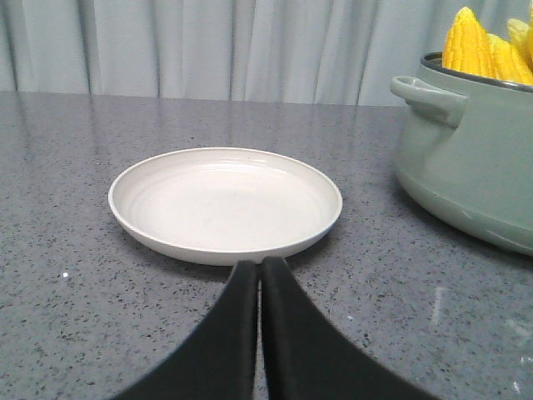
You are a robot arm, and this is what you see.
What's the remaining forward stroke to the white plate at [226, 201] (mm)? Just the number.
248
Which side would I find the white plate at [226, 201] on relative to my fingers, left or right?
left
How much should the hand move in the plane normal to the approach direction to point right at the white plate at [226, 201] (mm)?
left: 25; down: 85
